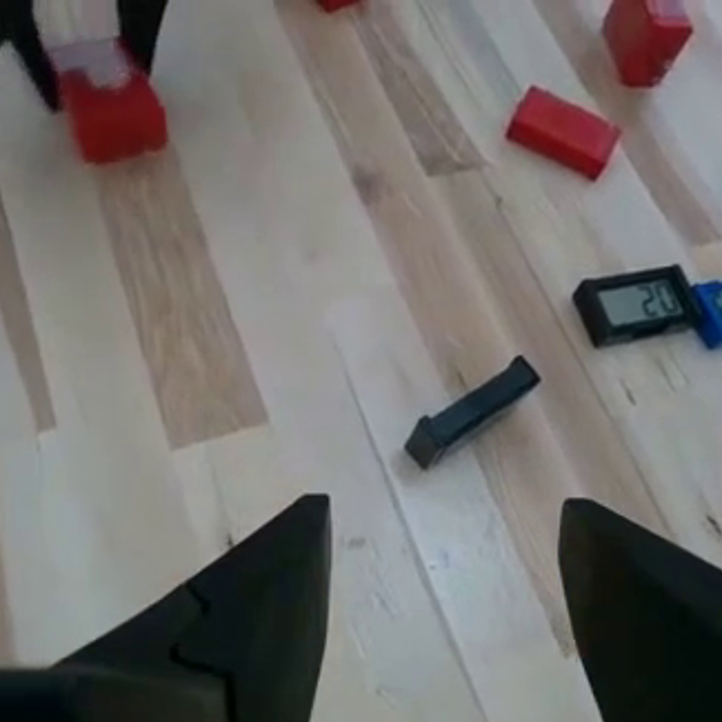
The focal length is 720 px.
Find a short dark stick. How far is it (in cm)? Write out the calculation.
Position in the image: (469, 412)
Edge pixels: (409, 455), (527, 365)
Apparent size = √((527 - 409)² + (455 - 365)²) = 148 px
Real size ≈ 6.9 cm
Depth = focal length · real size / apparent size = 720 · 6.9 / 148 = 33.6 cm
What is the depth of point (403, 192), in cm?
40.6
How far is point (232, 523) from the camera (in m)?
0.317
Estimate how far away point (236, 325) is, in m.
0.356
